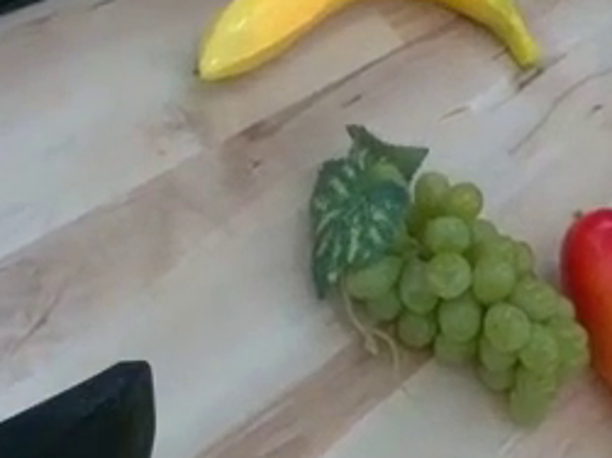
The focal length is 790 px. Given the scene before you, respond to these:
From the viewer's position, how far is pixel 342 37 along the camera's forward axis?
0.405 m

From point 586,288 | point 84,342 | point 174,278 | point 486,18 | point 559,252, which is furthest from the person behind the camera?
point 486,18

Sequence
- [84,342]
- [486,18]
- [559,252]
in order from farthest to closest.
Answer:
1. [486,18]
2. [559,252]
3. [84,342]

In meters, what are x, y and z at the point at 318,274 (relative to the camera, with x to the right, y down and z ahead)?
(0.006, 0.019, 0.330)

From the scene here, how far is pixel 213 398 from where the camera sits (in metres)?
0.303

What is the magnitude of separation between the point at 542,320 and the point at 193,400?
0.143 meters

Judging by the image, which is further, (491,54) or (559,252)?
(491,54)

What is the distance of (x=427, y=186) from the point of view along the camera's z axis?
334 millimetres

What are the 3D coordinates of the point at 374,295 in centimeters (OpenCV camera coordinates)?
(2.8, 2.8, 32.1)

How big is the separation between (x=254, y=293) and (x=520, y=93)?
200mm

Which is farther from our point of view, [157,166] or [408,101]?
[408,101]

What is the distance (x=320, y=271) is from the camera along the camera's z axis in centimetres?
32.8

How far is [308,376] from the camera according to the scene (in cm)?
31.9

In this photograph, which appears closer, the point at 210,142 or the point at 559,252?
the point at 210,142

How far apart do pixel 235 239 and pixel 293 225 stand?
2.8cm

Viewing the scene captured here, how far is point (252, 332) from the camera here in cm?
32.0

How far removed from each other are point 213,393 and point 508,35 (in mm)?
259

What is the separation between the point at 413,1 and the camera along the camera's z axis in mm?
433

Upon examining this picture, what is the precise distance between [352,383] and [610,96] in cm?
25.0

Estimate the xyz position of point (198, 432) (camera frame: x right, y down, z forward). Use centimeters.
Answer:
(-4.0, 7.6, 29.6)

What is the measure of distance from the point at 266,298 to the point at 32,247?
9.3 cm

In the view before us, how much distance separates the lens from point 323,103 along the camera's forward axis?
0.383 m

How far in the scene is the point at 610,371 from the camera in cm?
34.4
